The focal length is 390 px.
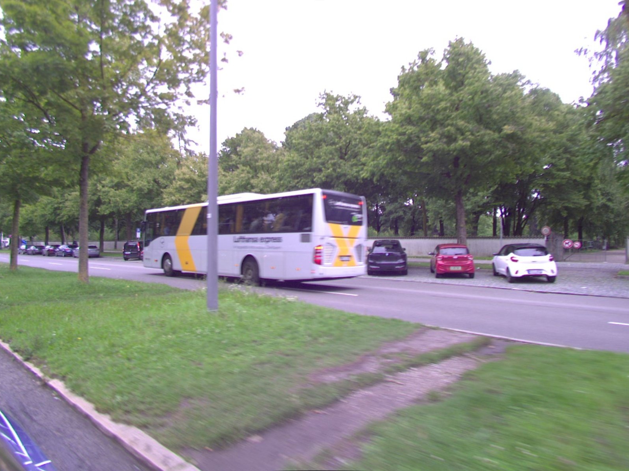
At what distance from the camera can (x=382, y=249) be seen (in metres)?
11.8

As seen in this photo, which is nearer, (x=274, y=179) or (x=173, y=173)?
(x=274, y=179)

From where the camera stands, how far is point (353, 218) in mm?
10867

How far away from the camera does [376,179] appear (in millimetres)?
24672

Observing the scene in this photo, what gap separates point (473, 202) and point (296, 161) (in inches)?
507

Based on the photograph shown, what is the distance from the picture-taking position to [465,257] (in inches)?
666

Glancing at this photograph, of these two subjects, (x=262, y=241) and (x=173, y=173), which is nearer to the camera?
(x=262, y=241)

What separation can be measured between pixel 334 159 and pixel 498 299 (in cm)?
1443

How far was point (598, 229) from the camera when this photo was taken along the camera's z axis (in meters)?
69.1

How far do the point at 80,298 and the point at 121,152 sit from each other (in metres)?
5.60

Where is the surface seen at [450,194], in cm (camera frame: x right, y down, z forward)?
(775, -230, 2214)

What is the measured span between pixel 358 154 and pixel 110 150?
14.2 metres

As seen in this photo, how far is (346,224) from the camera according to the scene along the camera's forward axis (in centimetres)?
1083

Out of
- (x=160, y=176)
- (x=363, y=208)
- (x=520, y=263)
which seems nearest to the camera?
(x=363, y=208)

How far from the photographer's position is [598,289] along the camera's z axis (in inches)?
520

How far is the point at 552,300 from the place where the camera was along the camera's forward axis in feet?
34.6

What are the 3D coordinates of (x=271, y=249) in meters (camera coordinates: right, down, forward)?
(-1.42, 0.46, 12.92)

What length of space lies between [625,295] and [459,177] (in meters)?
10.1

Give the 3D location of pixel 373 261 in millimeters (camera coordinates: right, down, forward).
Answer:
(1729, 729, 11468)

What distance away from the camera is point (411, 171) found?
21.1 metres

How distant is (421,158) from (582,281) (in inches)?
366

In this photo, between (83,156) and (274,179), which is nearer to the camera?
(83,156)

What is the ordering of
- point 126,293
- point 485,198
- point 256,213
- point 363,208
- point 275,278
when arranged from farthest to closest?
point 485,198 > point 256,213 > point 275,278 > point 363,208 > point 126,293
